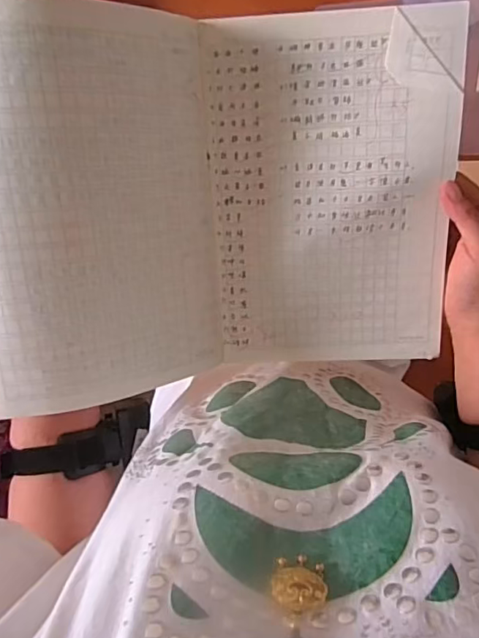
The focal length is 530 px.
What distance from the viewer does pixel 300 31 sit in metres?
0.378

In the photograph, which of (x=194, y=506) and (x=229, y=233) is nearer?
(x=194, y=506)

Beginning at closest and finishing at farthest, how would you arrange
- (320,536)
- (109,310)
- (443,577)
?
(443,577) < (320,536) < (109,310)

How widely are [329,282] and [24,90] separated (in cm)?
24.3

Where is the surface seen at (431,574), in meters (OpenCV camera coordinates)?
(0.084, 0.112, 0.223)

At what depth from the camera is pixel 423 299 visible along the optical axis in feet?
1.393

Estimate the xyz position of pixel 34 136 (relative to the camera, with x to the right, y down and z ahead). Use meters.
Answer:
(-0.122, -0.109, 0.338)

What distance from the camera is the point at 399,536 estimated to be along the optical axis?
242 millimetres

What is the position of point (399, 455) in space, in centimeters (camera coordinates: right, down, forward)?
(8.9, 7.6, 28.4)

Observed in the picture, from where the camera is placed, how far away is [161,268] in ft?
1.303

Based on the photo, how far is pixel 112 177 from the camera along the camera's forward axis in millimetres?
364

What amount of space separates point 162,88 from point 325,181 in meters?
0.129

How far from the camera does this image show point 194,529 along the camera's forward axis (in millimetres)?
251

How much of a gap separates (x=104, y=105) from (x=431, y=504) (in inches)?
11.99

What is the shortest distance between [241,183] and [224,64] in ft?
0.270

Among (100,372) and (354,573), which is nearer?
(354,573)

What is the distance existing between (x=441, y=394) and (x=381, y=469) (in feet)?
0.743

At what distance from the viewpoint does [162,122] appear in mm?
375

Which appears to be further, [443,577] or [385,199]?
[385,199]

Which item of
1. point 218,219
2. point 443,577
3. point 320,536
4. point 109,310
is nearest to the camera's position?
point 443,577

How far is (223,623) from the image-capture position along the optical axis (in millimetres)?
215

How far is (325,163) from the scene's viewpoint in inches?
15.51

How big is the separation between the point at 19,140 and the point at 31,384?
158 mm
